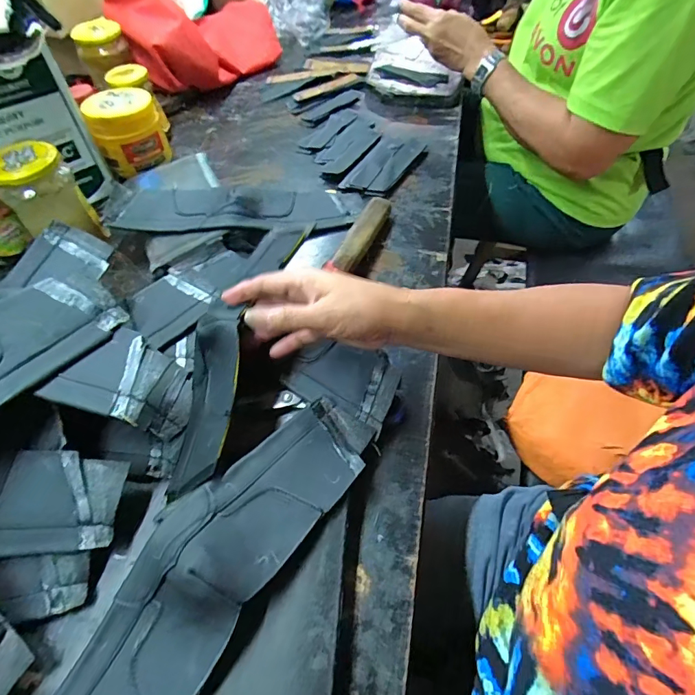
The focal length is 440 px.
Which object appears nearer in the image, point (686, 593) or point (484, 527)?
point (686, 593)

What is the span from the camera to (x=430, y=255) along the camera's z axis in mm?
542

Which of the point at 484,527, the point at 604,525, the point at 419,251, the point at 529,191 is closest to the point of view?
the point at 604,525

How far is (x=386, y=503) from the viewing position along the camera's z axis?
1.209 feet

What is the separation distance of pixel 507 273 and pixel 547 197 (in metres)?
0.767

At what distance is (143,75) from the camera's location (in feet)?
2.134

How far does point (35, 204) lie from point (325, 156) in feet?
1.272

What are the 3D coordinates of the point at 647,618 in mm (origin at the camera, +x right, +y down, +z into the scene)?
(133, 120, 195)

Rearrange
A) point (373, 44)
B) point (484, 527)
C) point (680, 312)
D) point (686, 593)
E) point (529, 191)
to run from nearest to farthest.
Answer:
1. point (686, 593)
2. point (680, 312)
3. point (484, 527)
4. point (529, 191)
5. point (373, 44)

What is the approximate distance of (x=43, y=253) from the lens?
0.434 meters

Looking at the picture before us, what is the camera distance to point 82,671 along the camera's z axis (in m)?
0.288

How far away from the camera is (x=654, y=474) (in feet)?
0.725

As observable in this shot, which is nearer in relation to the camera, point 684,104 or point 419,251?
point 419,251

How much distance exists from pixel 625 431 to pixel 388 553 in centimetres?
36.2

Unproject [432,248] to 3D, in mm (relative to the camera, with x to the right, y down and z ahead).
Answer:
(106, -124, 549)

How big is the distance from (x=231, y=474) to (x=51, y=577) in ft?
0.501

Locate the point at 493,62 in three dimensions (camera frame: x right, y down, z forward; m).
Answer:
(0.220, -0.429, 0.664)

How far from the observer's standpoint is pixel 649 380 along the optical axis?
33.6 cm

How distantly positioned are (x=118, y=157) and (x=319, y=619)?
64.3cm

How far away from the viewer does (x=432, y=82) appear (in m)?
0.754

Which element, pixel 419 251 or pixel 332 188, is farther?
pixel 332 188

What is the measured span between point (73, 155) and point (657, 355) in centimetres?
69.6

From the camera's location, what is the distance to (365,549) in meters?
0.349
